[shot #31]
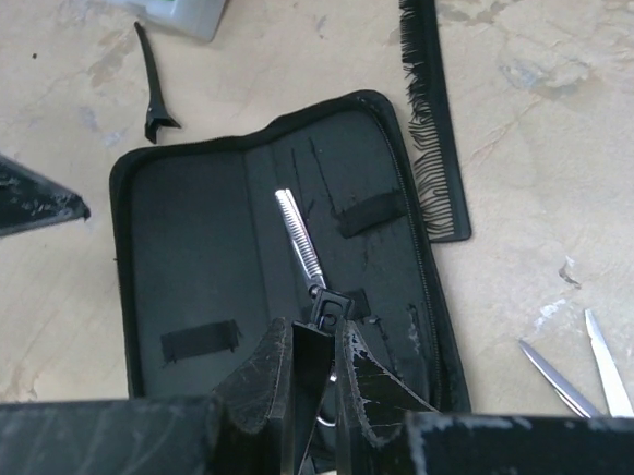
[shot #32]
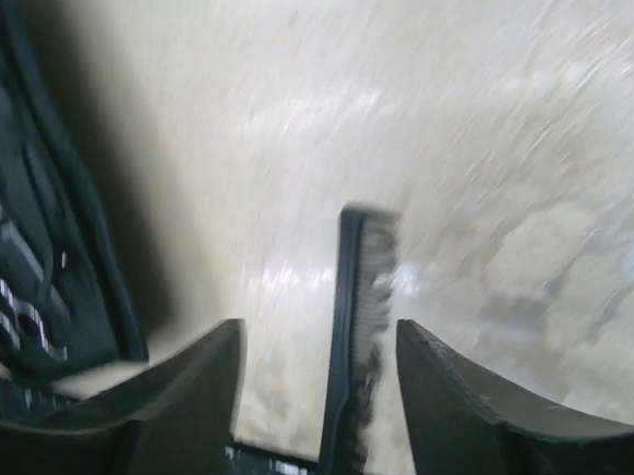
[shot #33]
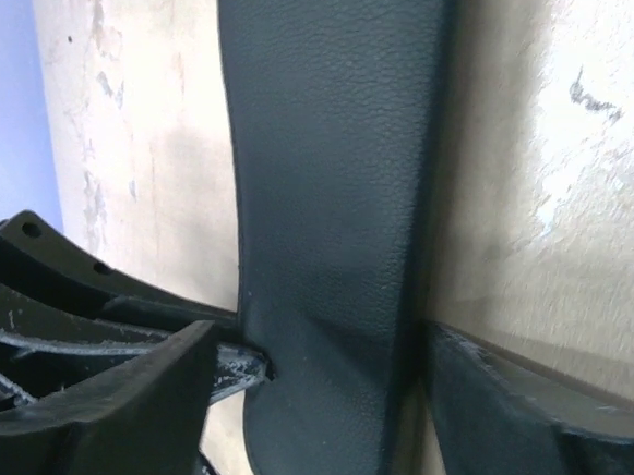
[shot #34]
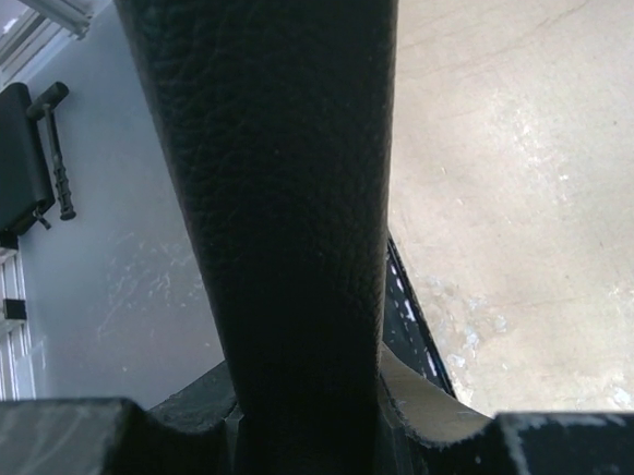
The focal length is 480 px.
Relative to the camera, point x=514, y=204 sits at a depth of 36.1 cm.
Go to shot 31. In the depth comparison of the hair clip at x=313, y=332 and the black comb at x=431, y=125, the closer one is the hair clip.
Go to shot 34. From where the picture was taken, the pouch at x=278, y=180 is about 6.0 cm away.
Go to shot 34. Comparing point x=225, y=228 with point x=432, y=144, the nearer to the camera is point x=225, y=228.
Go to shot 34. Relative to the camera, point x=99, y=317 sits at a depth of 57.0 cm.
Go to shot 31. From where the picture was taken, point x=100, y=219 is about 37.7 cm away.
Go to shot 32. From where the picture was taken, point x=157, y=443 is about 7.3 cm away.
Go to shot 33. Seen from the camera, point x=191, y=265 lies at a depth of 30.6 cm.
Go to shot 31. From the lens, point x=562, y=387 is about 22.6 cm away.
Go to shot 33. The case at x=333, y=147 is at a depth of 13.3 cm.
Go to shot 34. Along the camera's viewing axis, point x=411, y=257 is 39.5 cm out.
